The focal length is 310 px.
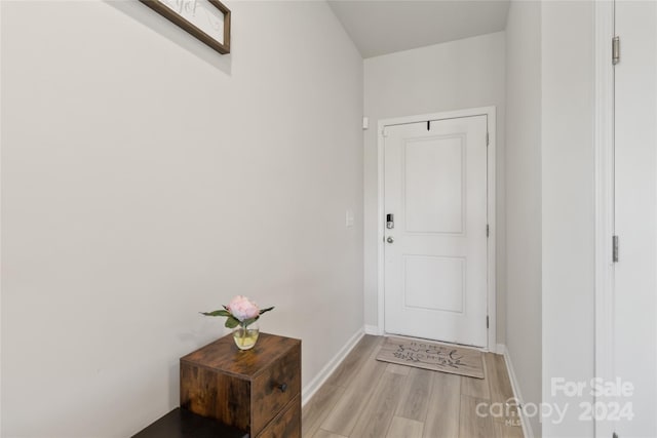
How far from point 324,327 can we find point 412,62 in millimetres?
2473

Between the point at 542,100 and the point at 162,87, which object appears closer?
the point at 162,87

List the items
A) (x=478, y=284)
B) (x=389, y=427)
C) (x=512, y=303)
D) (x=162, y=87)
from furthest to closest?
1. (x=478, y=284)
2. (x=512, y=303)
3. (x=389, y=427)
4. (x=162, y=87)

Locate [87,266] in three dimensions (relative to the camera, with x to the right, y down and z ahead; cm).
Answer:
(-67, 13, 87)

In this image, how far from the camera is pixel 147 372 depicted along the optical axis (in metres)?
1.01

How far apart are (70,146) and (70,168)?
60mm

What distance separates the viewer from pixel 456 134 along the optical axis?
2729mm

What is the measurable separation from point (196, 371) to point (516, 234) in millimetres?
1958

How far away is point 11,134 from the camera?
2.38 feet

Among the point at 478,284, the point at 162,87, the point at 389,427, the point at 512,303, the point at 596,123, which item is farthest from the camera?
the point at 478,284

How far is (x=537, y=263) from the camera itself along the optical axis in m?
1.43

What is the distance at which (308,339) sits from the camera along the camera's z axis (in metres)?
2.00

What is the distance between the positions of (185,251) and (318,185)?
115 cm

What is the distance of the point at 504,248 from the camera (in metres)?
2.57

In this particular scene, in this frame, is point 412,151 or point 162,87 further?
point 412,151

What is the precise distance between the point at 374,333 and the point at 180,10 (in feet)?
9.34

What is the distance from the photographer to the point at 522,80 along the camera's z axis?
187 cm

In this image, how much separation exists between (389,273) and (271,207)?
1.71m

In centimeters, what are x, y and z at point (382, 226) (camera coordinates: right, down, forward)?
(52, 7, 300)

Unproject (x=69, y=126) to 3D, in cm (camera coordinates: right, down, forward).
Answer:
(-69, -24, 83)

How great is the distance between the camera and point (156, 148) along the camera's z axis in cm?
104

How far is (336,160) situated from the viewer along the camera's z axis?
2.43 metres

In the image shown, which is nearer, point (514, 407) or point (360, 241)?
point (514, 407)
